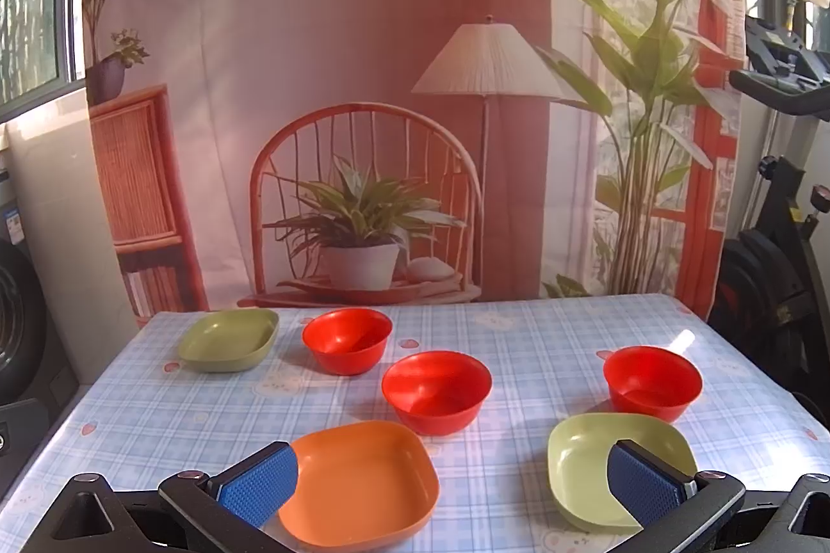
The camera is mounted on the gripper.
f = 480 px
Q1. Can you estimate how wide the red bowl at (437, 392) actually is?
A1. About 117 millimetres across.

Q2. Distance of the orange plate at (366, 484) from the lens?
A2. I'd say 450 millimetres.

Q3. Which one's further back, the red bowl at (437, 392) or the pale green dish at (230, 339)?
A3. The pale green dish is deeper.

